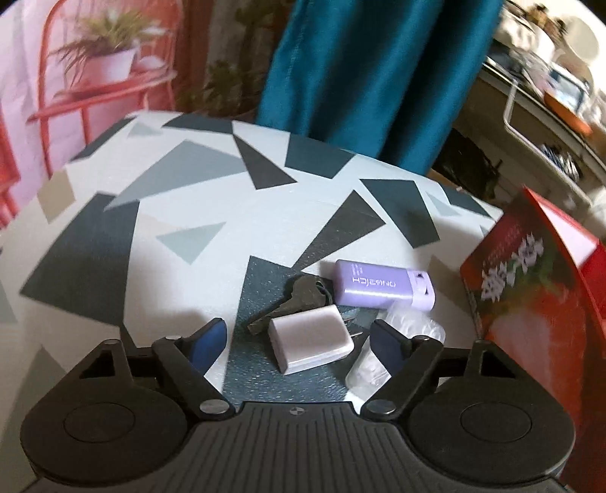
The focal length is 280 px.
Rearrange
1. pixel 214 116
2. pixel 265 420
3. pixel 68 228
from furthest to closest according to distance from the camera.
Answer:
pixel 214 116 → pixel 68 228 → pixel 265 420

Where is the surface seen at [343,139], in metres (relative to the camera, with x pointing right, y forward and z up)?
(0.073, 0.432, 0.190)

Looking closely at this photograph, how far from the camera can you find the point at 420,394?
6.6 centimetres

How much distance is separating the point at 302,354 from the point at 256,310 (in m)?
0.055

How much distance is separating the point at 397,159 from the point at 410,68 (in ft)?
0.582

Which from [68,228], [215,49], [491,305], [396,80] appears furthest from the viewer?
[215,49]

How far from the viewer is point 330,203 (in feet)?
1.040

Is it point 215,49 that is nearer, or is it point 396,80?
point 396,80

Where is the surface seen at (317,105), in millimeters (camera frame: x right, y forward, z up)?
(31, 406, 239)

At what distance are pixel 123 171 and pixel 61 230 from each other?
0.345ft

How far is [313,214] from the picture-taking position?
0.971ft

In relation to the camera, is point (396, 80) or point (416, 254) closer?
point (416, 254)

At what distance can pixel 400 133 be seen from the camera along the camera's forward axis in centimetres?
44.6

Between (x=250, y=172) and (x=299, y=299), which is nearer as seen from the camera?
(x=299, y=299)

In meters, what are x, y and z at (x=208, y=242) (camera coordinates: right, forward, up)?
(-0.078, 0.237, 0.012)

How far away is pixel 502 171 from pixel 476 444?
1.270 meters

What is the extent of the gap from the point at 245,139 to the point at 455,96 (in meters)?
0.361

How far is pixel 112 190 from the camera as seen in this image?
0.812ft

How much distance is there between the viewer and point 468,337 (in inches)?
9.35

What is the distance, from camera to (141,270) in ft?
0.661

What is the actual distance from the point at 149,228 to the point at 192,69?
0.770 metres

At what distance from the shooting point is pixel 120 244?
210 millimetres

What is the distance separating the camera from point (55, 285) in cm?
16.6
